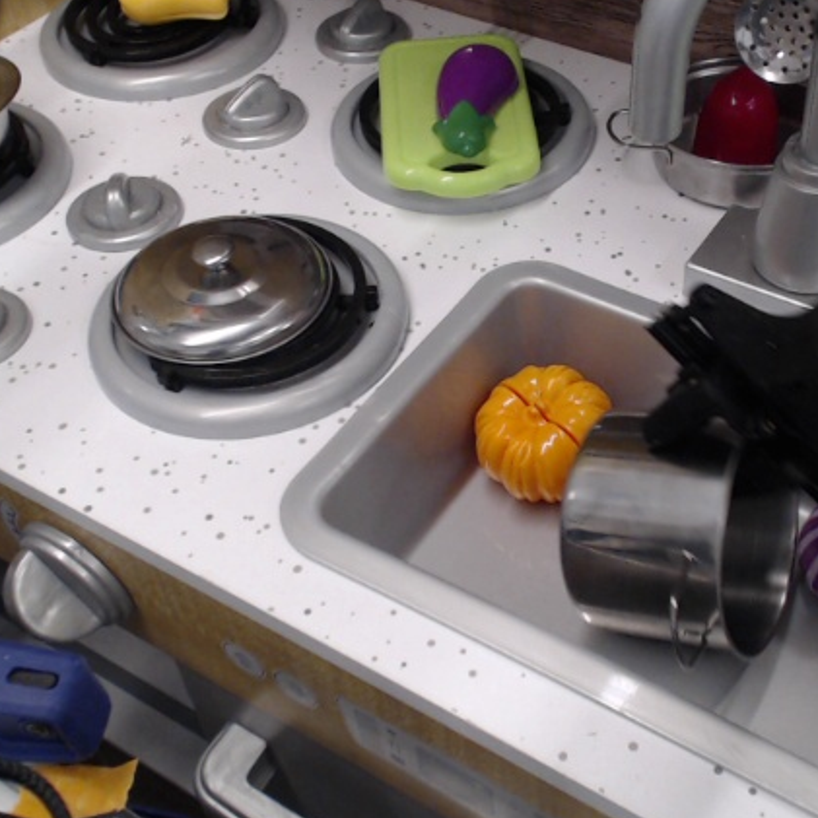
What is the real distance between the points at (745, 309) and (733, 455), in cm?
7.6
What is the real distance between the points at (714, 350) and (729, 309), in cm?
2.0
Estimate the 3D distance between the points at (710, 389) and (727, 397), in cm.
0.9
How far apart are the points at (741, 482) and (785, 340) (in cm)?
5.6
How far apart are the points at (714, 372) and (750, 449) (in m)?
0.054
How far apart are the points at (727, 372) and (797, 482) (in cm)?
4.6
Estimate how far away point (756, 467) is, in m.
0.420
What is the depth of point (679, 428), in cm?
42.0
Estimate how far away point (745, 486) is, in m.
0.422
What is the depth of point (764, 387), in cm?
38.6
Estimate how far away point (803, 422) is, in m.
0.386
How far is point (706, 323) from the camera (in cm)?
38.5
